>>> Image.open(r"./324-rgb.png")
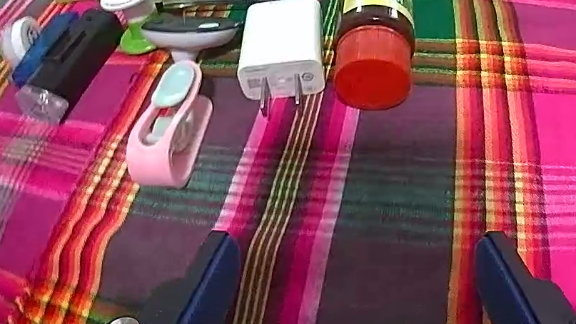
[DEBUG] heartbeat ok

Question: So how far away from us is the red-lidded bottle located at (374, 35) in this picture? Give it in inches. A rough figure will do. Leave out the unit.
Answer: 6

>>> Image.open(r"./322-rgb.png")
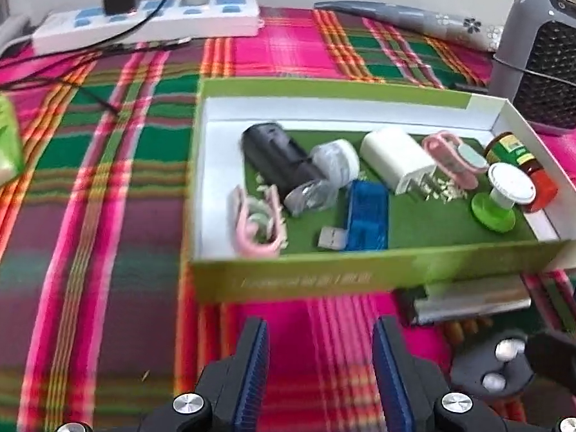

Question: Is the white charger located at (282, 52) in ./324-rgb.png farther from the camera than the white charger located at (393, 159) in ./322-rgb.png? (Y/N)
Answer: N

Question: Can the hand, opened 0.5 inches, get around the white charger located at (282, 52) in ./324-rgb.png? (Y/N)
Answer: N

